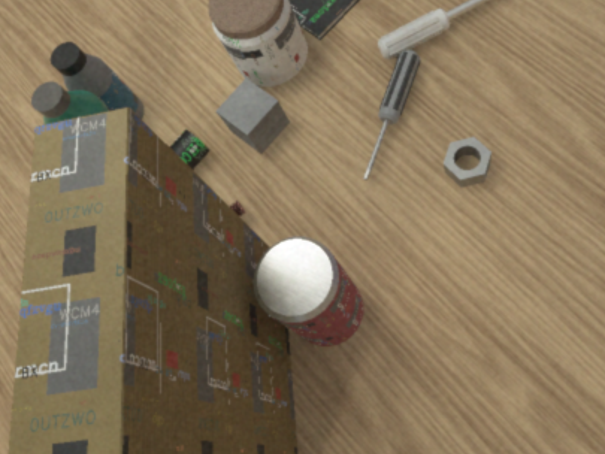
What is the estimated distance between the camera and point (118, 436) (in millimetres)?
302

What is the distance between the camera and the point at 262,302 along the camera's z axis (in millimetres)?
501

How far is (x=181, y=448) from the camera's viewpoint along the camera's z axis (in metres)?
0.358

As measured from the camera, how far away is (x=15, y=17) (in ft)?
2.720

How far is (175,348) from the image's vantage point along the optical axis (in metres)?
0.370

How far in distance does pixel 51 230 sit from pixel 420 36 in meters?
0.443

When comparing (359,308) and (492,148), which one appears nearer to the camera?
(359,308)

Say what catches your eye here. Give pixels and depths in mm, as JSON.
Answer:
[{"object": "can", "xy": [308, 291], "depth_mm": 494}, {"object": "block", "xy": [253, 115], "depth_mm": 645}, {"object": "box", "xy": [139, 348], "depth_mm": 330}, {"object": "jar", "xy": [257, 27], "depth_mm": 611}]

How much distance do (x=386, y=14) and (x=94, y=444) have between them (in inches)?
21.27

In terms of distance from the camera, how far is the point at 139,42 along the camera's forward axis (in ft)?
2.520

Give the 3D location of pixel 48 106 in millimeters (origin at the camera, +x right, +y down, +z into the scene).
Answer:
(-222, -106, 591)

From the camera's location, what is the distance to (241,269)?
0.506 metres

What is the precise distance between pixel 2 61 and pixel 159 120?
237 millimetres

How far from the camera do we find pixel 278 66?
26.28 inches

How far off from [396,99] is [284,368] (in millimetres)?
273

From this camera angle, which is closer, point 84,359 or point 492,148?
point 84,359

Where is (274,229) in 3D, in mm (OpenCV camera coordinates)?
(-27, 2, 651)
